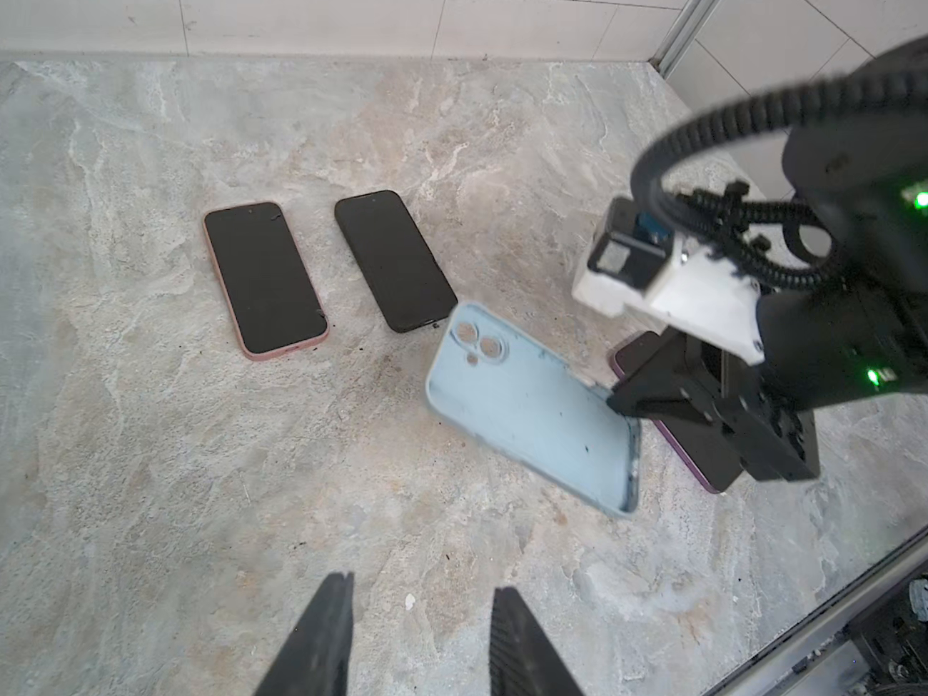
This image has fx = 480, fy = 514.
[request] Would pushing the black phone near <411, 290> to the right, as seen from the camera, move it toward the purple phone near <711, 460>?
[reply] yes
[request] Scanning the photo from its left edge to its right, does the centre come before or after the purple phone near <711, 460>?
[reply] before
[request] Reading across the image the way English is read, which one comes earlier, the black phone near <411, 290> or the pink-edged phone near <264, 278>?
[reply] the pink-edged phone
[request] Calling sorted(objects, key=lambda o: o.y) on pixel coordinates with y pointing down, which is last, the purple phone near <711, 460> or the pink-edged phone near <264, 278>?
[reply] the purple phone
